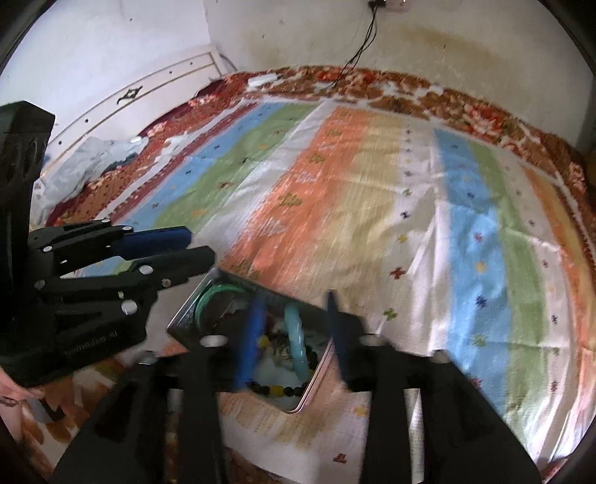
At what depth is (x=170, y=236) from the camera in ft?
0.449

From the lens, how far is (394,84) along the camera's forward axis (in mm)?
713

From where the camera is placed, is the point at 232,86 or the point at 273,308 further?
the point at 232,86

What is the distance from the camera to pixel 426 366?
6.2 cm

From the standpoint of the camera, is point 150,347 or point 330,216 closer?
point 150,347

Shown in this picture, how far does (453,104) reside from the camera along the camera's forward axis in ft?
1.992

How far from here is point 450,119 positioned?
1.922 ft

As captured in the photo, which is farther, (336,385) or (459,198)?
(459,198)

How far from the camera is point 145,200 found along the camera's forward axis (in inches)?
16.70

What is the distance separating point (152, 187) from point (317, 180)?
38.4cm

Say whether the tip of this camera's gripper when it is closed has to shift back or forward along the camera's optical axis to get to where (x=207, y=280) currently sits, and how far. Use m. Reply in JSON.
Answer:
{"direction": "forward", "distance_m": 0.088}

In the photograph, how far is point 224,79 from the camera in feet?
3.015

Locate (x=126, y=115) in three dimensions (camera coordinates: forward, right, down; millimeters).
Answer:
(661, -733, -552)

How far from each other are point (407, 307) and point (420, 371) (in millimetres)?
200

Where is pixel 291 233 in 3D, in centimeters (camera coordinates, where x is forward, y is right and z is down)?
(33.2, -0.8, -1.4)

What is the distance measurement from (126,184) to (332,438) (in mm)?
684

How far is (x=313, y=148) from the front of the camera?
48.6 centimetres

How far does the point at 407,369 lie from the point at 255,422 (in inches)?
7.53

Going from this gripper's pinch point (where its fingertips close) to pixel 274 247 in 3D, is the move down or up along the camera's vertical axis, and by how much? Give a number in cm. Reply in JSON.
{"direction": "up", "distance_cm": 3.2}

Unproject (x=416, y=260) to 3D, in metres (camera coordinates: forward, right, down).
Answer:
(0.279, 0.161, 0.022)

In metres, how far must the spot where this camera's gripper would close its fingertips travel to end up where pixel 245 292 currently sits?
0.117

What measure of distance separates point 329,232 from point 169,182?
38.3 cm

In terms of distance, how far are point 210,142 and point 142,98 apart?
1.992 feet

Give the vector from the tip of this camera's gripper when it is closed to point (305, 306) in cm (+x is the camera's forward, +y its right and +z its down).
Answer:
(6.4, 0.6, 1.8)

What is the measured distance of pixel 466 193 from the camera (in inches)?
14.03

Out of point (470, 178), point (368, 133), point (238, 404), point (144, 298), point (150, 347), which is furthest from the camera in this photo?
point (368, 133)

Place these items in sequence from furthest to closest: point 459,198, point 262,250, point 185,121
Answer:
point 185,121 → point 459,198 → point 262,250
